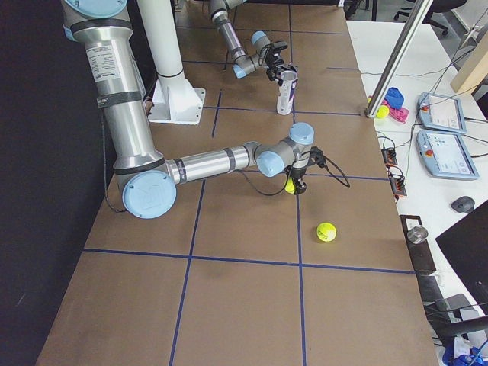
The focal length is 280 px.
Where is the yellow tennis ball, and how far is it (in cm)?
(326, 231), 101.8 cm
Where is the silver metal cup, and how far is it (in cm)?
(417, 234), 108.8 cm
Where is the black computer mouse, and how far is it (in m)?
(463, 203), 1.244 m
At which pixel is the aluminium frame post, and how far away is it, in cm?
(412, 28), 105.8 cm
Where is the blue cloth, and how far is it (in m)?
(393, 96), 1.681 m
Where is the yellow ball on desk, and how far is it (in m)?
(383, 112), 1.550 m
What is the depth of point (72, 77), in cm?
101.2
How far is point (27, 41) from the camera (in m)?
0.785
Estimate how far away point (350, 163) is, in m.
1.273
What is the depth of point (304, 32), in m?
1.946
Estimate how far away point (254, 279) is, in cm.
98.0
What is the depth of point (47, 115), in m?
0.903
